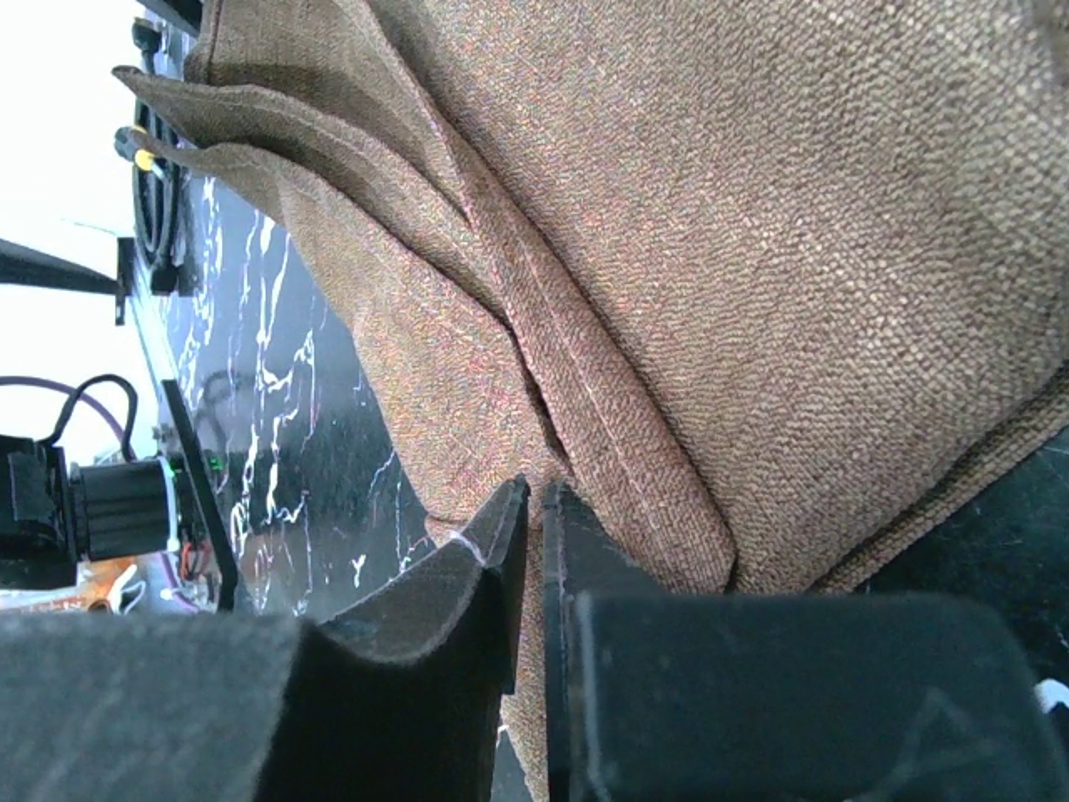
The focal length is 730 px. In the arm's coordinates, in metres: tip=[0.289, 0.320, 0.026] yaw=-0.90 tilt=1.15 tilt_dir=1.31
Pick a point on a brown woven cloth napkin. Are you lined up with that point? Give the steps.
Brown woven cloth napkin: at (749, 254)
Spot straight below the gripper: (544, 492)
Offset right in the picture ≈ 0.049 m
Offset up in the picture ≈ 0.043 m
Picture right, in the arm's axes = (cos(yaw), sin(yaw)) = (cos(-0.90), sin(-0.90)) = (0.622, -0.783)
Picture up, in the arm's axes = (-sin(yaw), cos(yaw)) = (0.783, 0.622)
Move = offset right × picture right + offset up × picture up = 0.049 × (0.622, -0.783) + 0.043 × (0.783, 0.622) = (0.064, -0.012) m
Target = tip + move = (0.289, 0.320) + (0.064, -0.012) = (0.353, 0.308) m
Distance to move = √(0.064² + (-0.012)²) = 0.065 m
Lined up (within 0.02 m)? 0.065 ≥ 0.02, so no
